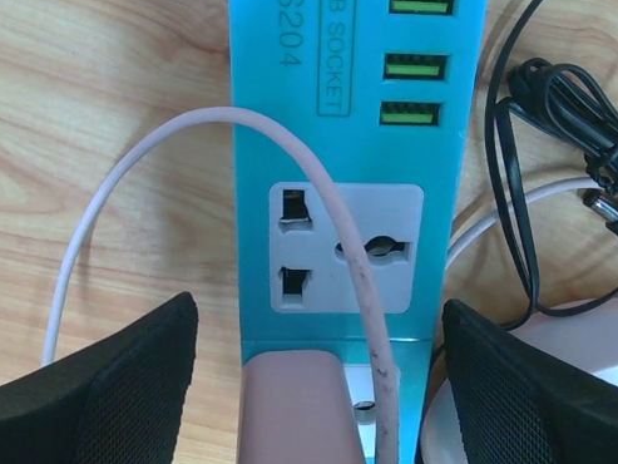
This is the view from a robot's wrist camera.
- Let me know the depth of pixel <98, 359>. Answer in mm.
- approximately 95 millimetres
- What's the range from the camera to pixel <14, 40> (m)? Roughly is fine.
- approximately 0.13 metres
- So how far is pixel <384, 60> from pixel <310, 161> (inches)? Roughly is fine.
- approximately 1 inch
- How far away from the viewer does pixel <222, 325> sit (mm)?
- approximately 170 millimetres
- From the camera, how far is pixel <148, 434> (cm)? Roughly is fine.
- approximately 11 centimetres
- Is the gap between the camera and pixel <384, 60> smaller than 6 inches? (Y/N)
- Y
